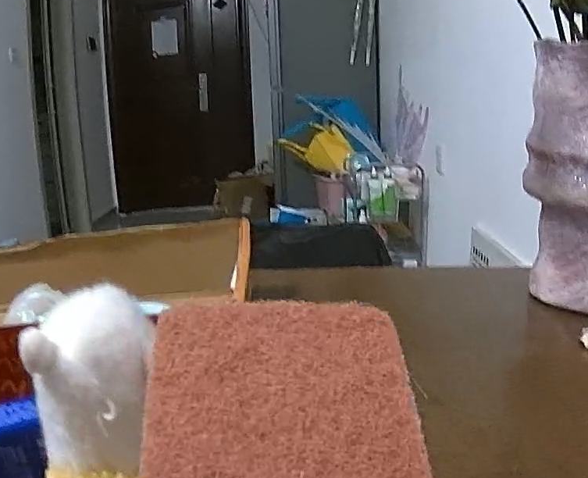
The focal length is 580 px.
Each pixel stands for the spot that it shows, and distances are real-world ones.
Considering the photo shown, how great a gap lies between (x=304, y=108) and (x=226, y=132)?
1993mm

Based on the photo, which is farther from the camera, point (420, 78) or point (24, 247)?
point (420, 78)

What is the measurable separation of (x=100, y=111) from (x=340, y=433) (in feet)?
15.674

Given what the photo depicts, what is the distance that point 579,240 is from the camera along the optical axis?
46.2 cm

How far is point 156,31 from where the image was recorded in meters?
4.524

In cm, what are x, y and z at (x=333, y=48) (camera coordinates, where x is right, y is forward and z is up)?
(20.1, 290.0, 99.8)

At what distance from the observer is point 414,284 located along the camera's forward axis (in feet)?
1.805

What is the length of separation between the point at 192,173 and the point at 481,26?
3.722 meters

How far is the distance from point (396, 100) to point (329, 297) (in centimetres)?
212.2

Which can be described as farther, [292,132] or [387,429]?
[292,132]

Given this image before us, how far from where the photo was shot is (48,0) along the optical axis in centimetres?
365.3

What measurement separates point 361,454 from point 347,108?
2.558m

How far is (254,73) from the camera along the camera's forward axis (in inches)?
182.97

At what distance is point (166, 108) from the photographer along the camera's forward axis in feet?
15.390

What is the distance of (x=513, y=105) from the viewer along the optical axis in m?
1.189

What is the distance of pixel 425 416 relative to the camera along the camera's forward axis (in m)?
0.322

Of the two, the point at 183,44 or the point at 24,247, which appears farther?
the point at 183,44

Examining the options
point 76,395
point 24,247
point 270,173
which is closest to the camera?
point 76,395

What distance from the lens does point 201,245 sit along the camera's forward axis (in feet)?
1.720

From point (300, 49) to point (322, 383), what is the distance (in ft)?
9.664

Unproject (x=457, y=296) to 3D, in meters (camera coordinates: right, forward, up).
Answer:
(0.151, 0.520, -0.049)

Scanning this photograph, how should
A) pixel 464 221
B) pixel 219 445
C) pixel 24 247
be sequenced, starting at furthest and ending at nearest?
pixel 464 221 → pixel 24 247 → pixel 219 445

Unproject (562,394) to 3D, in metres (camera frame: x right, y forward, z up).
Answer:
(0.174, 0.337, -0.094)
